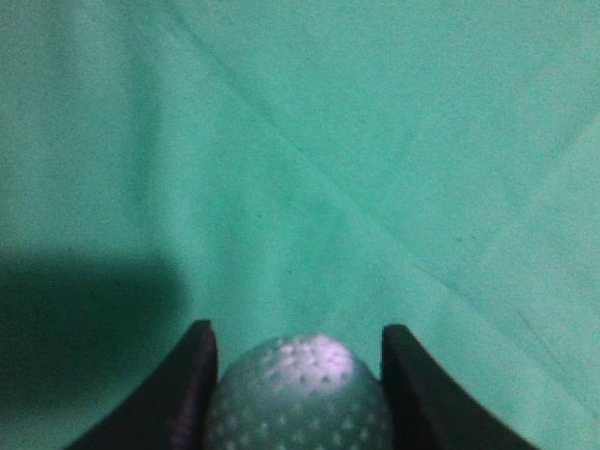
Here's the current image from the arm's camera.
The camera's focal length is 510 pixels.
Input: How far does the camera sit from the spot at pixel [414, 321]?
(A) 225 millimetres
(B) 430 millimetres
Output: A
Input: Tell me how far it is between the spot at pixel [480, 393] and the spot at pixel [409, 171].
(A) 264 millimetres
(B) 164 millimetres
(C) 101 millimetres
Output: C
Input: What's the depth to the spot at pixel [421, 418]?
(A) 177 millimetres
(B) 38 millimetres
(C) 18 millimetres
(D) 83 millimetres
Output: D
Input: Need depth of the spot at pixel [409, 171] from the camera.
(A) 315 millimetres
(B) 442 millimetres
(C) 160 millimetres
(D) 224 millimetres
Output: D
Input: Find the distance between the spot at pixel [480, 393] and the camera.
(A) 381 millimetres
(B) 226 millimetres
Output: B
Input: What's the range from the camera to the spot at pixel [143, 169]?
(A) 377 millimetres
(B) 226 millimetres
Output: B
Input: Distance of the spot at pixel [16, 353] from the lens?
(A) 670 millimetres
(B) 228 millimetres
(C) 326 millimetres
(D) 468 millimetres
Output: B
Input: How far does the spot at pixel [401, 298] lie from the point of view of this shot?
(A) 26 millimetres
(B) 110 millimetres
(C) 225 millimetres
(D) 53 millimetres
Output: C
